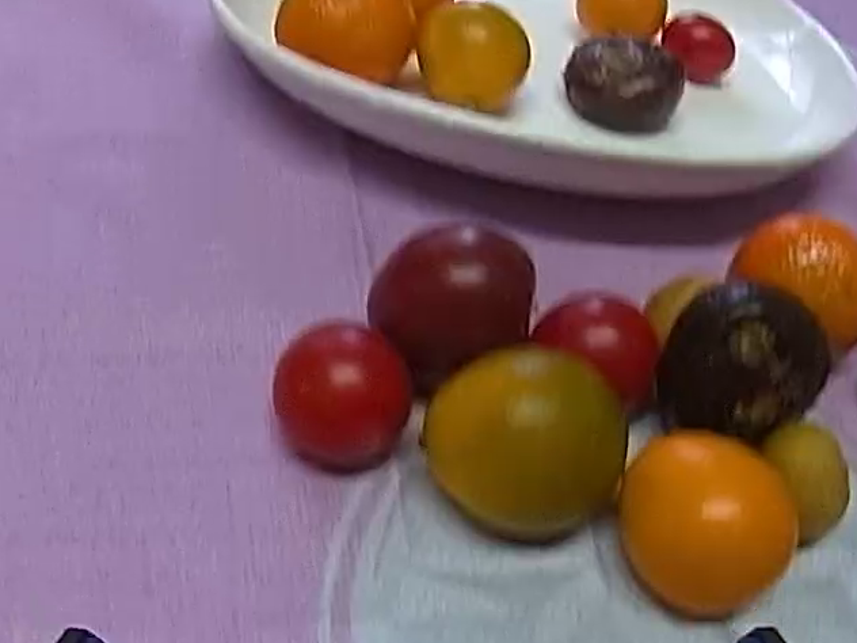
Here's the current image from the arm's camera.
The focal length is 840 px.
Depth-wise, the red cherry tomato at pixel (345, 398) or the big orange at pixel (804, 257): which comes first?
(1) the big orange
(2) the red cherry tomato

(2)

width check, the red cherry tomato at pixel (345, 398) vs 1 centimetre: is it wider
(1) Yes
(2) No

(1)

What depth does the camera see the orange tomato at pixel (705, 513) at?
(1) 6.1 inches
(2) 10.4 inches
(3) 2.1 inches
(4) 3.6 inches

(1)

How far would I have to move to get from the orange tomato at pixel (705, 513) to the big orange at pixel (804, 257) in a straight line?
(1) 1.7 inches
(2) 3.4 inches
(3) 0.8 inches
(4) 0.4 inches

(2)

